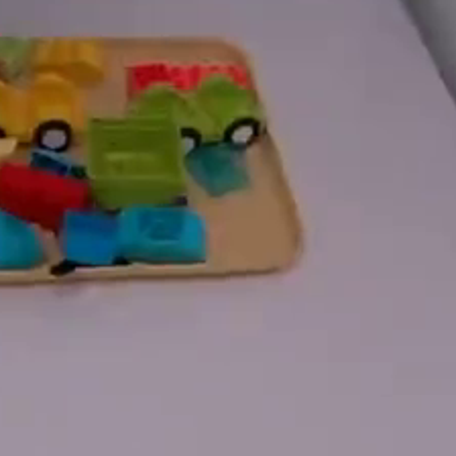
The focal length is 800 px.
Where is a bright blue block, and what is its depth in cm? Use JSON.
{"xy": [90, 245], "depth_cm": 50.6}
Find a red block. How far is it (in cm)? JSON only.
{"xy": [35, 196], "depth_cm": 52.6}
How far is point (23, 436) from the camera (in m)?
0.446
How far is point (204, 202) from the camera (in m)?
0.575
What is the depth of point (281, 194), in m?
0.582
